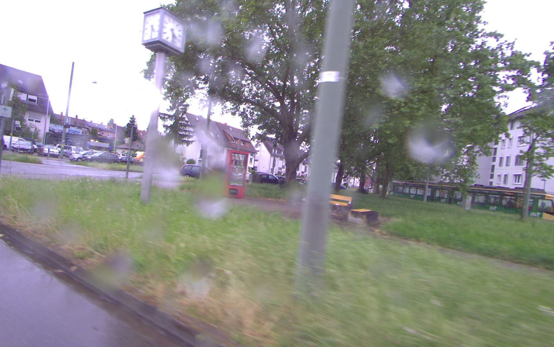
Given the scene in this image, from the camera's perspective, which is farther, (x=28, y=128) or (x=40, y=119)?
(x=40, y=119)

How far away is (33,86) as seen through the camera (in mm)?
54349

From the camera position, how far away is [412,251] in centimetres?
555

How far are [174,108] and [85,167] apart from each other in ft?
94.7

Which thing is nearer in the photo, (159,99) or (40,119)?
(159,99)

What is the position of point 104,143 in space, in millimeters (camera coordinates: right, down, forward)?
(-35104, -5800, 60777)

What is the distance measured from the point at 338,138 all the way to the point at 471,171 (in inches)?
1391

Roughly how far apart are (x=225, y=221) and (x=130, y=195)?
130 inches

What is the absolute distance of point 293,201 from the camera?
53.2ft

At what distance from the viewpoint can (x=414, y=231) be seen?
9766 mm

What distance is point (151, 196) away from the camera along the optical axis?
8286 mm

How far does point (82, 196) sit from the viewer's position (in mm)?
6635

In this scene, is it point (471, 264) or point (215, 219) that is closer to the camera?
point (471, 264)

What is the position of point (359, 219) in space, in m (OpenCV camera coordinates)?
(2.99, 1.59, 10.78)

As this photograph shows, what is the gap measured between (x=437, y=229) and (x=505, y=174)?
46.1m

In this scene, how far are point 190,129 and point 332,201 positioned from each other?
63.2 metres

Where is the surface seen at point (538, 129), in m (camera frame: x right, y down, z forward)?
(14.26, -2.30, 16.38)

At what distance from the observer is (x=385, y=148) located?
80.8ft

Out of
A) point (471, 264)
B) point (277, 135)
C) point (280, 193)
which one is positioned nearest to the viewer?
point (471, 264)

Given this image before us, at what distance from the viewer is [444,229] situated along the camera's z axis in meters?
11.0

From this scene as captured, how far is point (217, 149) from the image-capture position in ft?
219

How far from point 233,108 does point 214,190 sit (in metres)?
9.29

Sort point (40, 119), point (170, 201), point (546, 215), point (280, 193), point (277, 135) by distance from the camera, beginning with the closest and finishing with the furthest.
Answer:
point (170, 201) < point (280, 193) < point (277, 135) < point (546, 215) < point (40, 119)
